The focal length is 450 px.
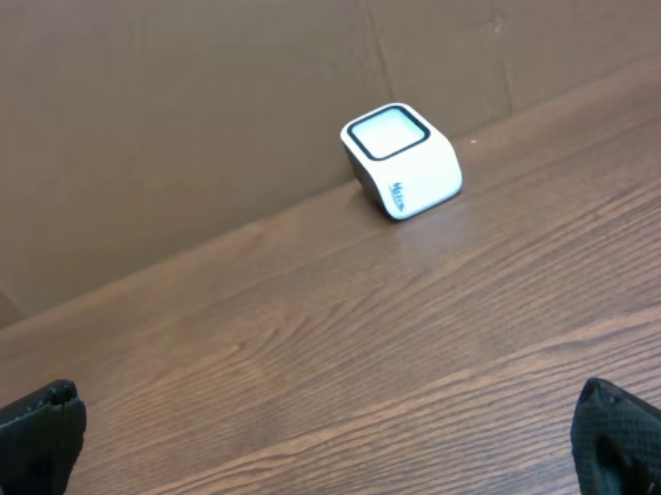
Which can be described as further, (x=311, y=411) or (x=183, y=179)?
(x=183, y=179)

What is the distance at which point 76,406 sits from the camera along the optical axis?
90mm

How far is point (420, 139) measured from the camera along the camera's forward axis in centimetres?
47.7

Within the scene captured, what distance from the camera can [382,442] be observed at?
27.5cm

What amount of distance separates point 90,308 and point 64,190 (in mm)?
171

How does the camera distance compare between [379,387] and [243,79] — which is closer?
[379,387]

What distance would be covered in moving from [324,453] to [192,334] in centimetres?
21.8

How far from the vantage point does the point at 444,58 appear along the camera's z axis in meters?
0.572

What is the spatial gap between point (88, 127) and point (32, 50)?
10.5cm

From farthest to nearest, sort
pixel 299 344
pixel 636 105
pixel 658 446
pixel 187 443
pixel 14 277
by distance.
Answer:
pixel 14 277, pixel 636 105, pixel 299 344, pixel 187 443, pixel 658 446

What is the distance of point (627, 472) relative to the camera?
8.3 cm

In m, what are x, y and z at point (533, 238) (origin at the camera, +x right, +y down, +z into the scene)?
(0.169, -0.007, 0.384)

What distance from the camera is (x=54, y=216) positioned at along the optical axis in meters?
0.619

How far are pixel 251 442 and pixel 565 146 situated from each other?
43.2 cm

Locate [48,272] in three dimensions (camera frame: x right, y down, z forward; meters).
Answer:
(-0.438, 0.040, 0.664)

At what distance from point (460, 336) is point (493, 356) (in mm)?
30

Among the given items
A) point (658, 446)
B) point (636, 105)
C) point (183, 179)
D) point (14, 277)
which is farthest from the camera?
point (14, 277)

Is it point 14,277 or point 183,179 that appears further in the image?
point 14,277

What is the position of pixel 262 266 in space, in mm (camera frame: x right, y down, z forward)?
(-79, 22, 513)

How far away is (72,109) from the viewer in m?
0.549

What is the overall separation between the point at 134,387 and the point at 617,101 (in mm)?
610

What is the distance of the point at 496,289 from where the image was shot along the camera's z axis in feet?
1.148

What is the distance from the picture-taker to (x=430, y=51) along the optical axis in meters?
0.566
